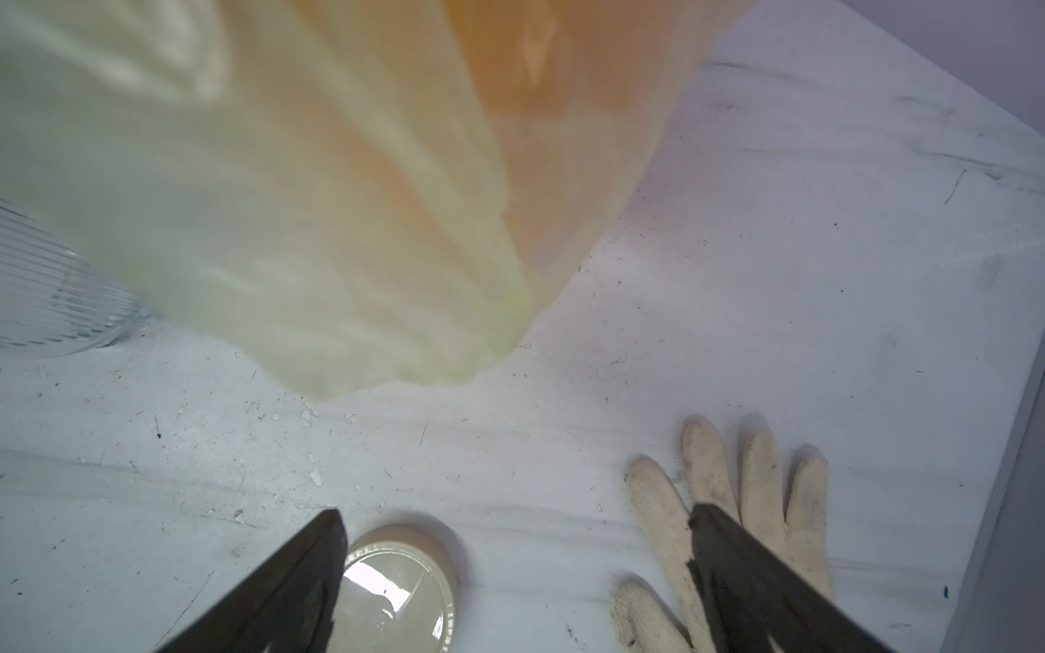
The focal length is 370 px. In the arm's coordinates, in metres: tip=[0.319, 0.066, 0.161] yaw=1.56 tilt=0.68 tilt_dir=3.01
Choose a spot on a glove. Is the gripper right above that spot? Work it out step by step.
Glove: at (792, 536)
Where the gripper would land: (495, 453)
Error right in the image: about 0.192 m
Error up in the image: about -0.048 m
Image right, in the arm's axes = (cos(yaw), sin(yaw)) = (cos(1.56), sin(1.56)) = (0.011, 1.000)
Image up, in the arm's axes = (-sin(yaw), cos(yaw)) = (-1.000, 0.011)
Move = error right * image right + error up * image up = 0.192 * (0.011, 1.000) + (-0.048) * (-1.000, 0.011) = (0.050, 0.191) m
New position = tip + move = (0.319, 0.066) + (0.050, 0.191) = (0.369, 0.257) m
Distance to move = sqrt(0.050^2 + 0.191^2) = 0.197 m
Lined up (within 0.02 m)? 0.197 >= 0.02, so no
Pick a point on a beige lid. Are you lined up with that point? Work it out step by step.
Beige lid: at (397, 595)
Where the gripper would land: (495, 453)
Error right in the image: about -0.056 m
Error up in the image: about -0.075 m
Image right, in the arm's axes = (cos(yaw), sin(yaw)) = (cos(1.56), sin(1.56)) = (0.011, 1.000)
Image up, in the arm's axes = (-sin(yaw), cos(yaw)) = (-1.000, 0.011)
Move = error right * image right + error up * image up = -0.056 * (0.011, 1.000) + (-0.075) * (-1.000, 0.011) = (0.074, -0.057) m
New position = tip + move = (0.319, 0.066) + (0.074, -0.057) = (0.393, 0.009) m
Distance to move = sqrt(0.074^2 + (-0.057)^2) = 0.093 m
Lined up (within 0.02 m)? 0.093 >= 0.02, so no
